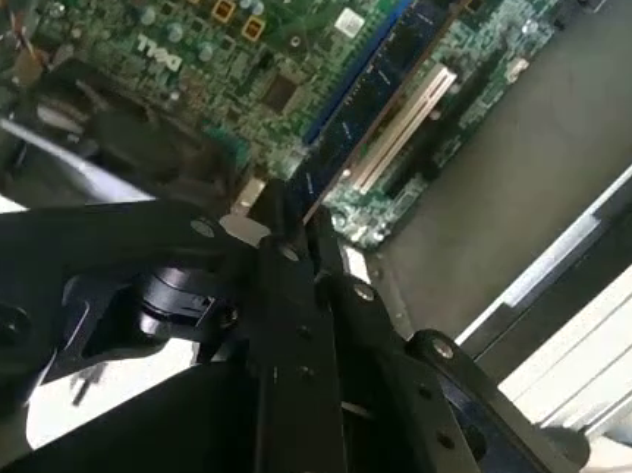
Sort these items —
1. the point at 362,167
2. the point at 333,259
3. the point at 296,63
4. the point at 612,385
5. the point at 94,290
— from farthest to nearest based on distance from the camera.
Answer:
the point at 612,385, the point at 362,167, the point at 296,63, the point at 333,259, the point at 94,290

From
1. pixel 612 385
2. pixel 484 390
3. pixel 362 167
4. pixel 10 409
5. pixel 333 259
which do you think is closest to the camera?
pixel 10 409

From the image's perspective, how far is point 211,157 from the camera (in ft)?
0.906

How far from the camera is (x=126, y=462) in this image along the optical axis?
0.211 feet

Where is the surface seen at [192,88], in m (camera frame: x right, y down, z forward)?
(-0.071, -0.085, 0.329)

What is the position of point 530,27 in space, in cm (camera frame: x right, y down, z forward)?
(11.8, -11.6, 33.0)

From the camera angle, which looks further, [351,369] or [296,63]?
[296,63]

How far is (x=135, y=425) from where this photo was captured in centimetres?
7.0

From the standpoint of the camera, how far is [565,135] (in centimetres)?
28.8

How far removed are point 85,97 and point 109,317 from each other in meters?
0.179

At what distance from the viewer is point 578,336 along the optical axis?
473mm

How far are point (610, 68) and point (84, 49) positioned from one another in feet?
0.890

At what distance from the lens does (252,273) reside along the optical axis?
113 millimetres

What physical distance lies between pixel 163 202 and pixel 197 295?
2.0 centimetres

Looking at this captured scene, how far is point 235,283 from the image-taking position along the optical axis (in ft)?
0.375

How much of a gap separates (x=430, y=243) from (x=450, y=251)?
0.072 feet

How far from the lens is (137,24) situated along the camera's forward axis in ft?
1.020

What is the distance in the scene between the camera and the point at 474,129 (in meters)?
0.358

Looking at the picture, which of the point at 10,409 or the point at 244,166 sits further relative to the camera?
the point at 244,166

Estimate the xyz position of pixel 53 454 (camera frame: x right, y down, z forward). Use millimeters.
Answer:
(-28, 24, 60)

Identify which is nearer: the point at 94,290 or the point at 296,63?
the point at 94,290

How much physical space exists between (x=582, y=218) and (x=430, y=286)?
0.392ft

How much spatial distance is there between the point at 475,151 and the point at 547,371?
0.752 feet
